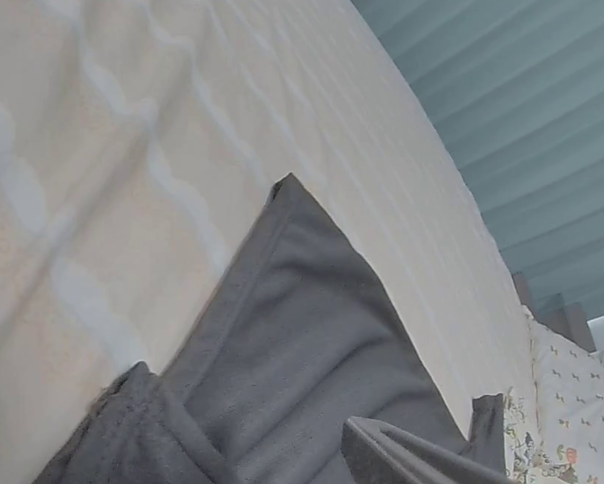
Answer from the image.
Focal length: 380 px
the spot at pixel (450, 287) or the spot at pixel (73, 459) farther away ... spot at pixel (450, 287)
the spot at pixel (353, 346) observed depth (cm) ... 25.9
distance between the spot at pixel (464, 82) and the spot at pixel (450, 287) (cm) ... 115.7
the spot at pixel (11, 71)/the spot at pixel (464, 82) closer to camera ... spot at pixel (11, 71)
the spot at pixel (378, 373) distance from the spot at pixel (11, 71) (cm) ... 28.9
